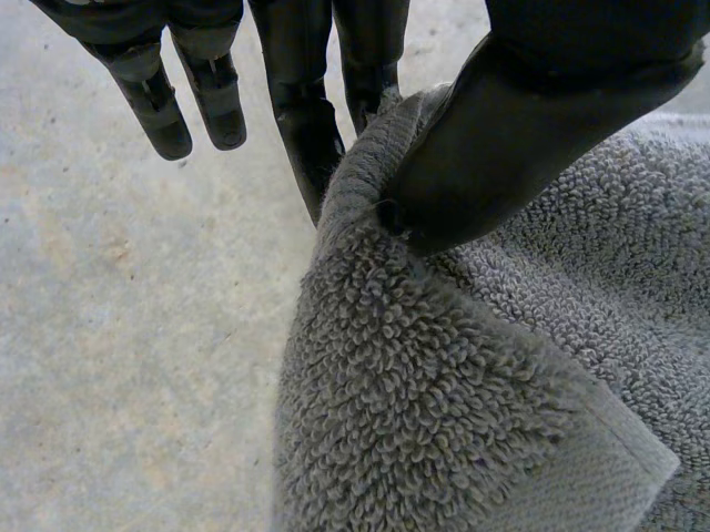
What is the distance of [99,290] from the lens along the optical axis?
1.665 feet

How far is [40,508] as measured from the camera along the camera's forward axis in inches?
17.88

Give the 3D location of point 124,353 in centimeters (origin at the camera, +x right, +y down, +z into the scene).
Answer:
(-27.1, 9.8, 50.7)

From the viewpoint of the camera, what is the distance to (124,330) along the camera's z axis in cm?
51.1

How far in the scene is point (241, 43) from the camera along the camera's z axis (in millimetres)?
628

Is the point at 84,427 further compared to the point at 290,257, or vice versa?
the point at 290,257

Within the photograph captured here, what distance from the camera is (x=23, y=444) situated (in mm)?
457

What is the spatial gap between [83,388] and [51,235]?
0.588 ft

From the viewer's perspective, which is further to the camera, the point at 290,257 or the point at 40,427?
the point at 290,257

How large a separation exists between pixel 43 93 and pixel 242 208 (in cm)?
26.5

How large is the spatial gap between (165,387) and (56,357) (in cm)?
12.1

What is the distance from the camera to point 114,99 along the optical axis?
546 millimetres

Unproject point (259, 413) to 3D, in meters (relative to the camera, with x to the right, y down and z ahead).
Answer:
(-0.125, 0.186, 0.558)

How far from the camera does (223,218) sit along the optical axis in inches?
22.76

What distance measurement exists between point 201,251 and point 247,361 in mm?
155

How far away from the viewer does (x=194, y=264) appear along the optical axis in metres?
0.554

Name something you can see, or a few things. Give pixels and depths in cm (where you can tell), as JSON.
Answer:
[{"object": "speckled wall", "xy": [122, 333], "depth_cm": 51.0}, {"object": "towel", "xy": [444, 421]}]
